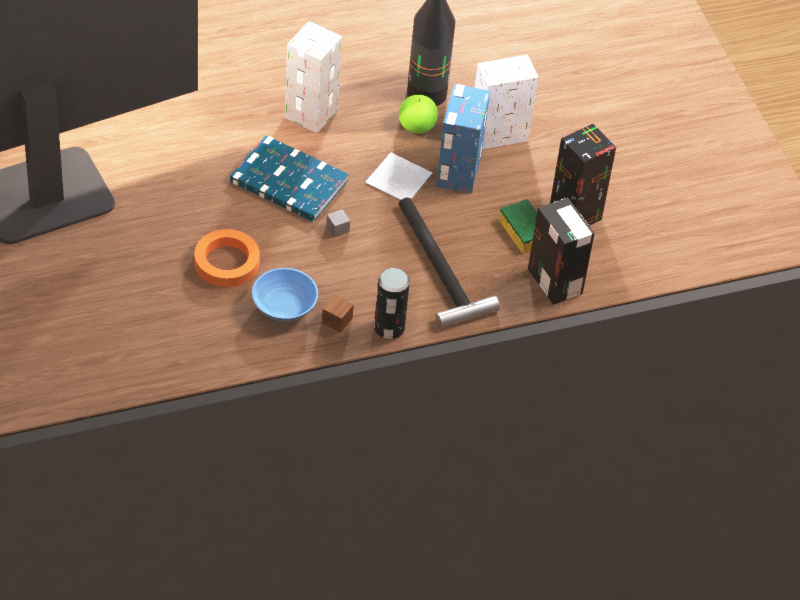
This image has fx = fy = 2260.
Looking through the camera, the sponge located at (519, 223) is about 4.0 metres away.
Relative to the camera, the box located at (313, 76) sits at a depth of 4.0 metres.
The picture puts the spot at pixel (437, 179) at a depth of 4.1 metres.
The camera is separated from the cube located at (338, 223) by 4.0 metres.
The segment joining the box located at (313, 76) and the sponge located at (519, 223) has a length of 0.5 metres.
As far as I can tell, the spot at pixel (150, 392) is 3.7 metres from the camera.
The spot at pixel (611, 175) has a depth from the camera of 4.1 metres.
